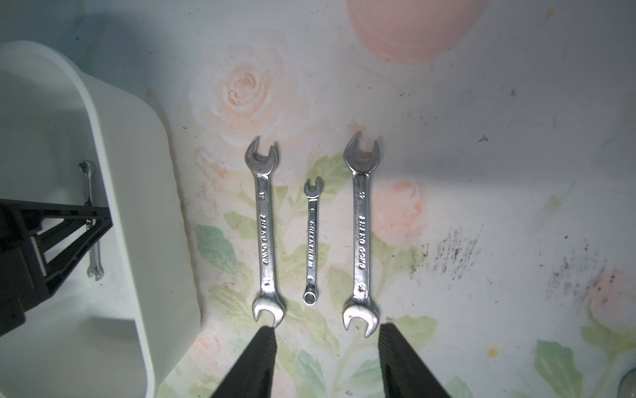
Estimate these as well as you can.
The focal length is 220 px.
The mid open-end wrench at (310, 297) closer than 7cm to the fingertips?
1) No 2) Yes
1
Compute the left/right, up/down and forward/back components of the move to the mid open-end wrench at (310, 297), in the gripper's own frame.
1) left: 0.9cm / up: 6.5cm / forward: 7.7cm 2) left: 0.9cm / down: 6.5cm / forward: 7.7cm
2
